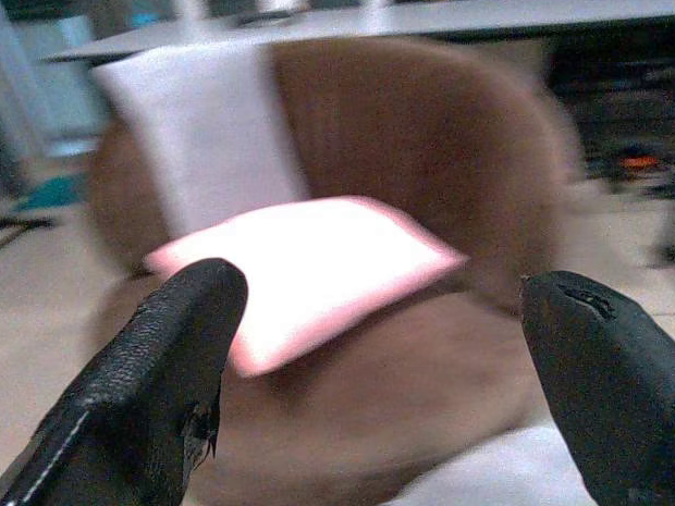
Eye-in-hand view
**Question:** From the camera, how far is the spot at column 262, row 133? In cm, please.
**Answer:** 79.3 centimetres

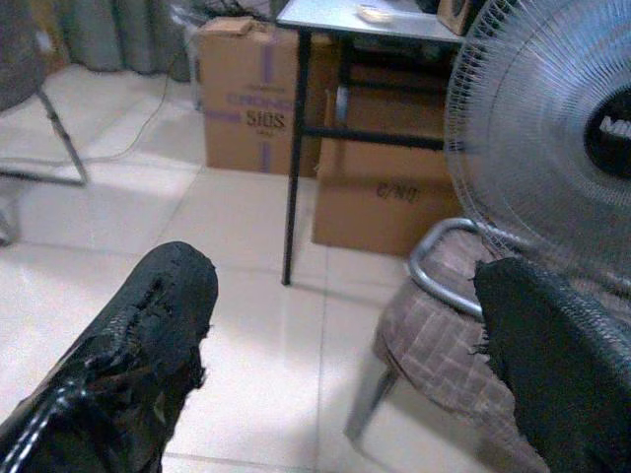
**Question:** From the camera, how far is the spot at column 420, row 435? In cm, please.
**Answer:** 84.9 centimetres

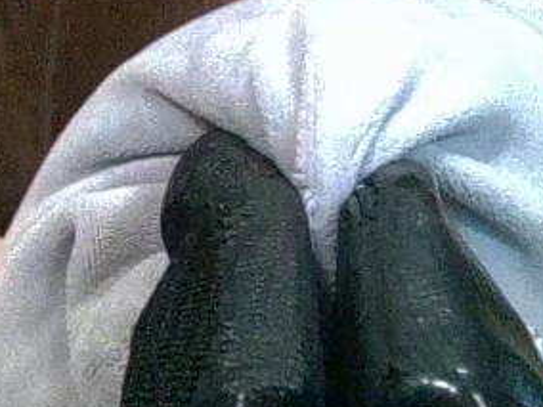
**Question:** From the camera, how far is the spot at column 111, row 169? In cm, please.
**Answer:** 12.1 centimetres

